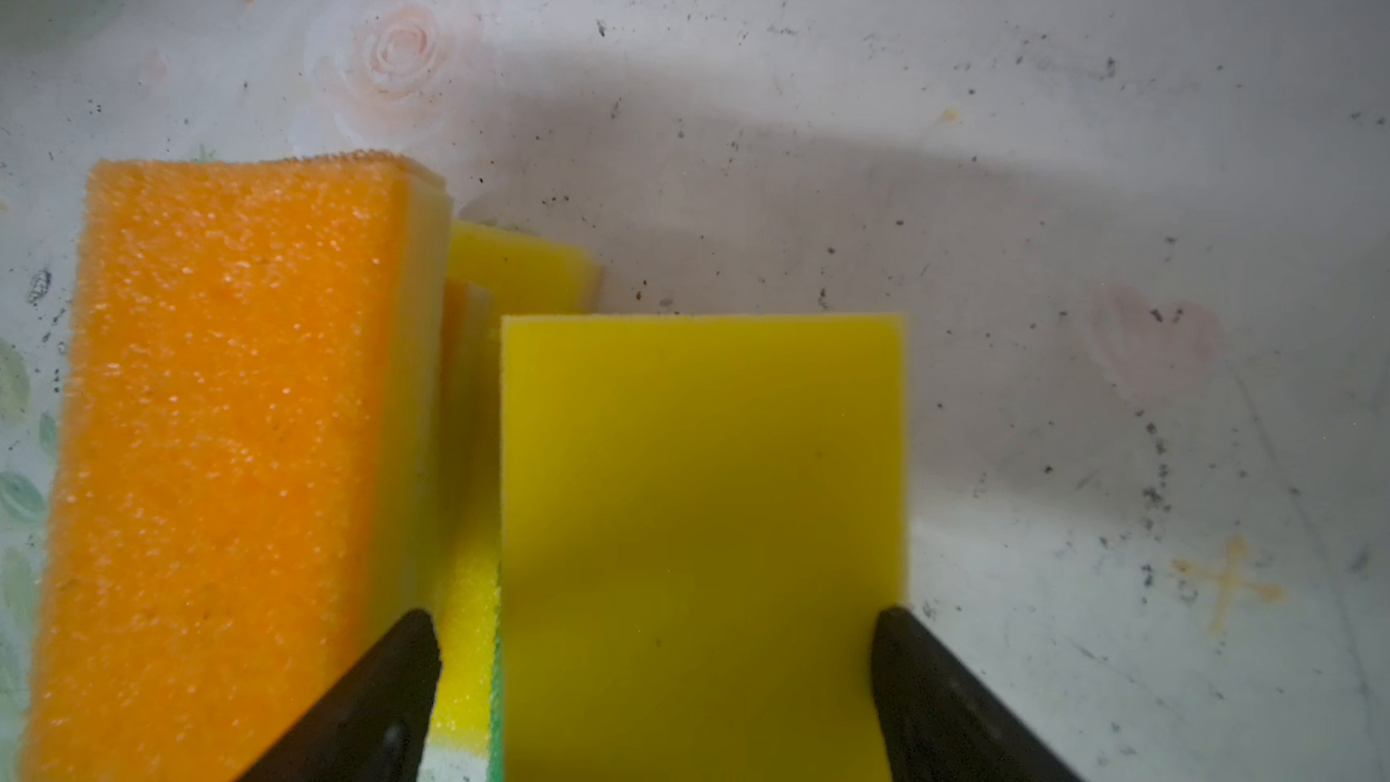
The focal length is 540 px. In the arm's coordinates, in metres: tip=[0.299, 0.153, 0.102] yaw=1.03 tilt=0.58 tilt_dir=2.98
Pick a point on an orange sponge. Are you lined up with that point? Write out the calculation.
Orange sponge: at (245, 499)
Spot straight below the gripper: (722, 505)
Error right in the picture: about -0.073 m
Error up in the picture: about 0.021 m
Picture right, in the arm's axes = (cos(yaw), sin(yaw)) = (cos(1.03), sin(1.03)) = (0.515, 0.857)
Picture up, in the arm's axes = (-sin(yaw), cos(yaw)) = (-0.857, 0.515)
Move = error right * picture right + error up * picture up = -0.073 * (0.515, 0.857) + 0.021 * (-0.857, 0.515) = (-0.056, -0.052) m
Goal = tip + move = (0.299, 0.153) + (-0.056, -0.052) = (0.243, 0.101) m
Length of the move = sqrt((-0.056)^2 + (-0.052)^2) = 0.076 m
Lined up (within 0.02 m)? 0.076 >= 0.02, so no
